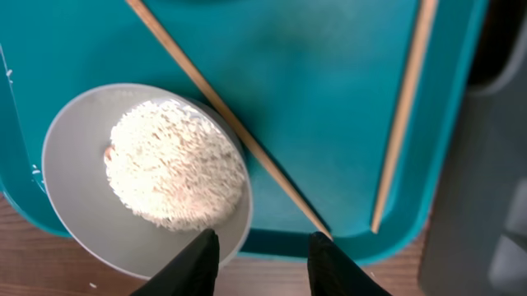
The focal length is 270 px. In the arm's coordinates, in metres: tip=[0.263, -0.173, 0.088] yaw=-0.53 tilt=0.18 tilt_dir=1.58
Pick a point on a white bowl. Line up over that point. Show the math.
White bowl: at (136, 247)
Where the gripper would land: (275, 159)
Error right in the picture ≈ -0.091 m
Error up in the picture ≈ -0.056 m
Picture right, in the arm's axes = (cos(yaw), sin(yaw)) = (cos(-0.53), sin(-0.53)) = (0.863, -0.506)
Picture up, in the arm's axes = (-sin(yaw), cos(yaw)) = (0.506, 0.863)
Move = error right × picture right + error up × picture up = -0.091 × (0.863, -0.506) + (-0.056) × (0.506, 0.863) = (-0.107, -0.002) m
Target = tip + move = (0.263, -0.173) + (-0.107, -0.002) = (0.156, -0.175) m
Length of the move = √((-0.107)² + (-0.002)²) = 0.107 m
Lined up already (within 0.02 m)? 0.107 ≥ 0.02, so no
